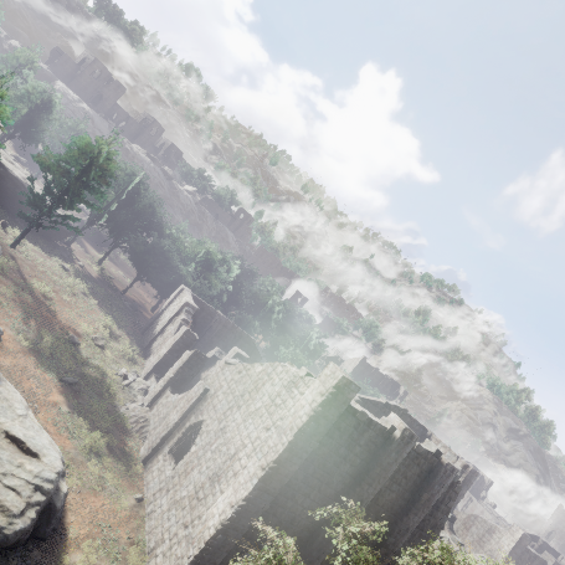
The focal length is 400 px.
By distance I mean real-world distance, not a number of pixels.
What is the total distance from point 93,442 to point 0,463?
826 centimetres

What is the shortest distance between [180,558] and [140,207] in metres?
40.4

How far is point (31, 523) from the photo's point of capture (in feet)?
48.3

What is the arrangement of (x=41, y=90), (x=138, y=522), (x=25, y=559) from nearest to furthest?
(x=25, y=559) → (x=138, y=522) → (x=41, y=90)

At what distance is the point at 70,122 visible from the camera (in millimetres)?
55131

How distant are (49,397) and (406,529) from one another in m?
21.0

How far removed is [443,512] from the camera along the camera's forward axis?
2235 centimetres

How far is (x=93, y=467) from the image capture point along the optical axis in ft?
70.8

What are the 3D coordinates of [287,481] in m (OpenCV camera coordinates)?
(0.29, 8.66, 17.47)

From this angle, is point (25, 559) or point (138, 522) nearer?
point (25, 559)

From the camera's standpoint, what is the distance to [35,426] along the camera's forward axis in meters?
18.2

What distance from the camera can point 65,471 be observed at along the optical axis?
18715 millimetres

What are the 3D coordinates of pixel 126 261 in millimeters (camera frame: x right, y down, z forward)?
(-25371, -3461, 68444)

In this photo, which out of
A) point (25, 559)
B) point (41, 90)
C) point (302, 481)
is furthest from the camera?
point (41, 90)

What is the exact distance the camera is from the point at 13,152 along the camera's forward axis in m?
62.3

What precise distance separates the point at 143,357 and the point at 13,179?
19.5 m

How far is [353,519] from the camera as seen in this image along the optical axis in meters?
10.3

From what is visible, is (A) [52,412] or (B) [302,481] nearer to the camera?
(B) [302,481]

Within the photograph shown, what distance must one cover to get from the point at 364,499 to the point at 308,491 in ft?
10.1

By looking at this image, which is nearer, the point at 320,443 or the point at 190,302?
the point at 320,443

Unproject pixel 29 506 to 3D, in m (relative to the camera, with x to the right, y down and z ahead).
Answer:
(-8.69, 7.76, 14.87)

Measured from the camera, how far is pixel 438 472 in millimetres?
20680

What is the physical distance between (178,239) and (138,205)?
671 cm
